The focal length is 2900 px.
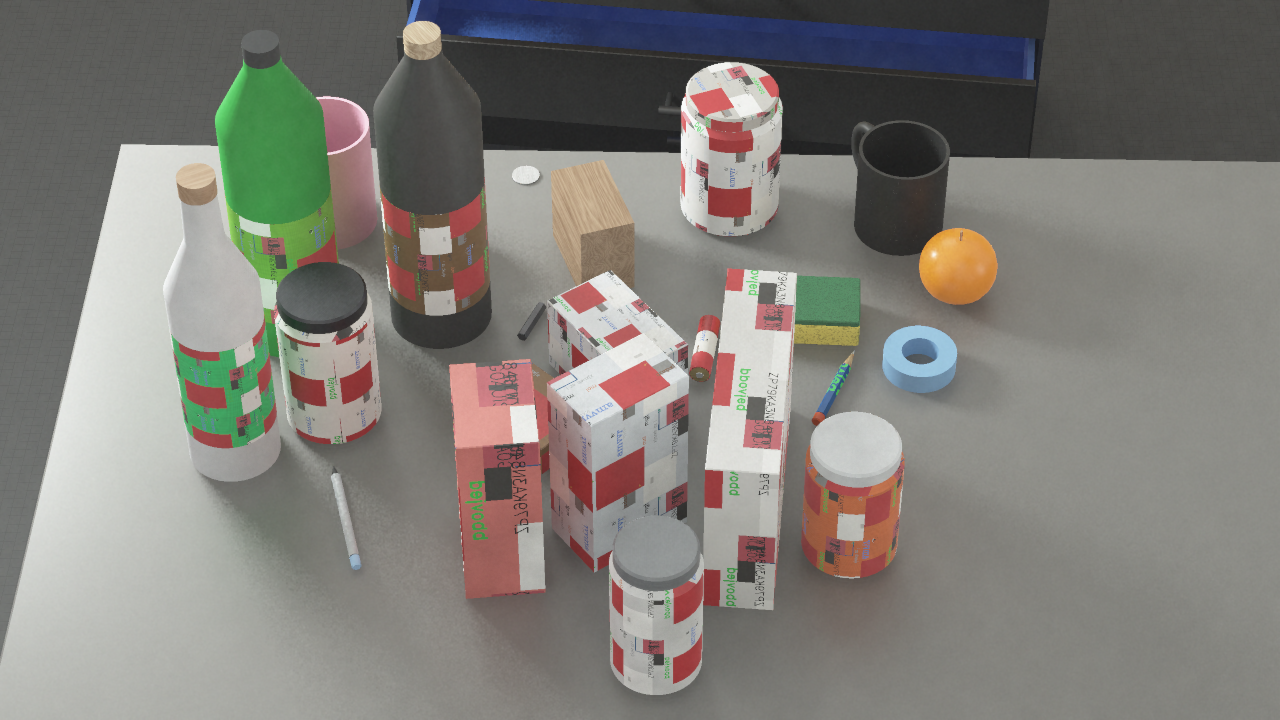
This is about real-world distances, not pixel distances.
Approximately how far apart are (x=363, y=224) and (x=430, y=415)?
0.232 meters

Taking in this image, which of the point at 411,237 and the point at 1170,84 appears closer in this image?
the point at 411,237

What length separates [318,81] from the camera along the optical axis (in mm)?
3762

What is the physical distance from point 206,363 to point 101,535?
0.176 metres

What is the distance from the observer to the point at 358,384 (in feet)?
7.799

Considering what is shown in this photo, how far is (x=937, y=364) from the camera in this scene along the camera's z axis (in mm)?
2459

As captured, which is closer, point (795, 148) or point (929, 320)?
point (929, 320)

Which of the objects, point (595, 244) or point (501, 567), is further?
point (595, 244)

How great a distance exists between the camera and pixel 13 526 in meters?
3.212

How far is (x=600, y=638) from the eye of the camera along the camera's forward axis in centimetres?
227.0

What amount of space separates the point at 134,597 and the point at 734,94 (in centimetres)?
68.0

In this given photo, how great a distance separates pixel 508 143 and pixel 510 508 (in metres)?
1.482

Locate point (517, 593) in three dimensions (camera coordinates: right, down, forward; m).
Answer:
(-0.097, 0.185, 2.300)

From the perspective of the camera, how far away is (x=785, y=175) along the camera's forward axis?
104.77 inches

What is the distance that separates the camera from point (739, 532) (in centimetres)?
222.9

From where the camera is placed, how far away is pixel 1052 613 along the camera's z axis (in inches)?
90.06

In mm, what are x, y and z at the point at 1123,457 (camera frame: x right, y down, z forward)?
(402, 81, 2407)
